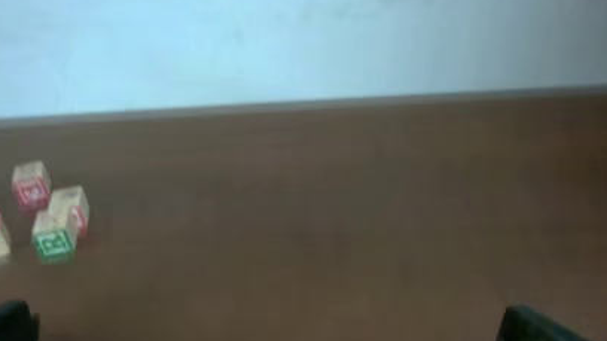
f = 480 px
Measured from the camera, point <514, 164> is 52 cm away.
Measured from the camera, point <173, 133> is 61 cm away.
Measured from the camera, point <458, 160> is 53 cm away.
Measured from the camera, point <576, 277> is 39 cm away.
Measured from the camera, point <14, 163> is 57 cm away.
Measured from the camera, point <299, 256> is 42 cm away.
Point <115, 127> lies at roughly 63 cm from the camera.
